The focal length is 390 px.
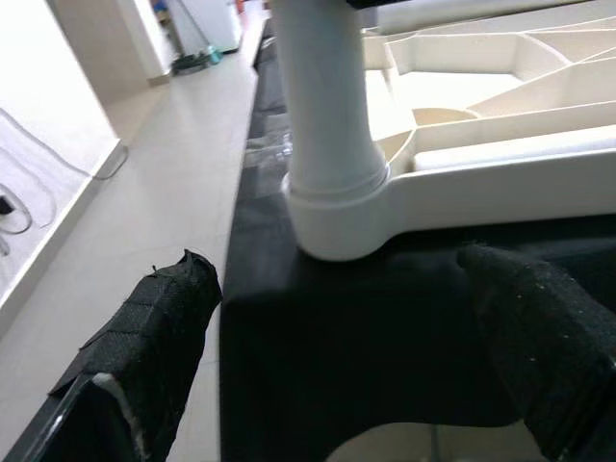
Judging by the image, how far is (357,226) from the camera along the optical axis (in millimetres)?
193

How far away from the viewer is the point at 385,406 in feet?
0.759

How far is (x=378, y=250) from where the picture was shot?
212mm

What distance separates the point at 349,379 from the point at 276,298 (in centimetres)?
6.4

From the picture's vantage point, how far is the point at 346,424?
0.781 feet

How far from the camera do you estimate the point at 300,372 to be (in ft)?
0.712

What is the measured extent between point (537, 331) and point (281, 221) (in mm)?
194

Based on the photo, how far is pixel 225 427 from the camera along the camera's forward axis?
0.715 ft

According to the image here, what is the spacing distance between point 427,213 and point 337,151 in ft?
0.199

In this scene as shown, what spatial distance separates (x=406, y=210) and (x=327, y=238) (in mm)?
42

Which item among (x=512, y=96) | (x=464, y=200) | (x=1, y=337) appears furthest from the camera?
(x=1, y=337)

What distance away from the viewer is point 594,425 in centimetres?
6.1

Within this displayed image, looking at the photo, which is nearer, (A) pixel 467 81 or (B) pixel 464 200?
(B) pixel 464 200

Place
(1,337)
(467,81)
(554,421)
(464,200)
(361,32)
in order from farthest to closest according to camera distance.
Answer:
(1,337) → (467,81) → (464,200) → (361,32) → (554,421)

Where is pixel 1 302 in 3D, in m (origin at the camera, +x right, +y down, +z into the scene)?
(-0.978, 0.204, 1.228)

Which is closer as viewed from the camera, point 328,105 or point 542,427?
point 542,427

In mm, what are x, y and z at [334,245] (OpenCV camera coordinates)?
(11, 5, 201)

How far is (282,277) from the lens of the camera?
21.2 cm

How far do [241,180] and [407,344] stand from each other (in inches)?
6.95

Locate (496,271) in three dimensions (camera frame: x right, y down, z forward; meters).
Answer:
(0.041, 0.008, 0.087)

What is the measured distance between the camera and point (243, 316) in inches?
8.00

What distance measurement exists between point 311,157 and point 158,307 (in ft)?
0.387

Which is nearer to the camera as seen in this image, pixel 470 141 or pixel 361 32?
pixel 361 32
